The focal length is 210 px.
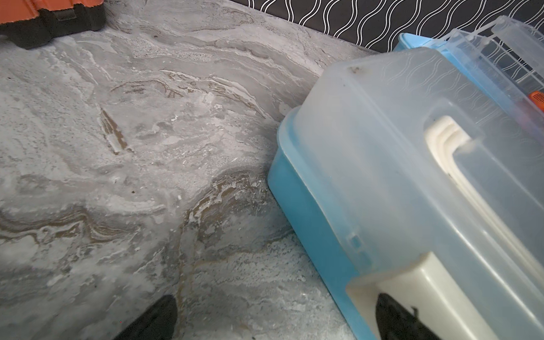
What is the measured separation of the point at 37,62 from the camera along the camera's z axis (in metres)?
0.207

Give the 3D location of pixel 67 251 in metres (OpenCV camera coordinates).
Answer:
(-0.141, 0.053, 0.151)

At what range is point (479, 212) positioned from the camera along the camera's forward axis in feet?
0.320

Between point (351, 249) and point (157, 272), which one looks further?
point (157, 272)

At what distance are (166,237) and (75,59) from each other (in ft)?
0.670

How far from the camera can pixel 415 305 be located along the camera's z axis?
9.6 cm

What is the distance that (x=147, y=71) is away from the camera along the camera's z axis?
0.241 meters

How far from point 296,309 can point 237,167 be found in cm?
12.7

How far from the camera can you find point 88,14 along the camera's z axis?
229mm

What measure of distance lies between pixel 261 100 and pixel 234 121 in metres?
0.051

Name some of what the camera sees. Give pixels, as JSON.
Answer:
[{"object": "white latch", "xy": [414, 289]}]

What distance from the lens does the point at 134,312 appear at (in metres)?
0.146

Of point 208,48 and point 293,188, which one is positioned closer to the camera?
point 293,188

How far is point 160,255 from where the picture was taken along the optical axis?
0.539ft

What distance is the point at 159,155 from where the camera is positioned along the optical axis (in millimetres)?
199

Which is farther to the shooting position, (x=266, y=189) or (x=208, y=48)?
(x=208, y=48)

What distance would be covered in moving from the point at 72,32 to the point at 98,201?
7.51 inches

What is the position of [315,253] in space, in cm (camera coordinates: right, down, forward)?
(3.6, 6.5, 17.6)
